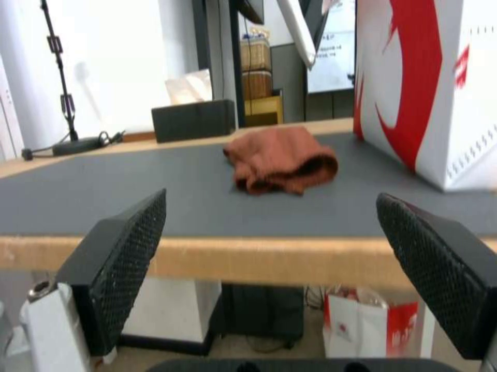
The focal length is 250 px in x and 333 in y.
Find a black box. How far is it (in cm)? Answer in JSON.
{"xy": [201, 119], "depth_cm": 71.8}
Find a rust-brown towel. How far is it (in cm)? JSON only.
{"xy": [280, 158], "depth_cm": 27.7}
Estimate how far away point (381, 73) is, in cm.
30.9
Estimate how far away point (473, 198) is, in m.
0.204
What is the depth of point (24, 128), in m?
1.041
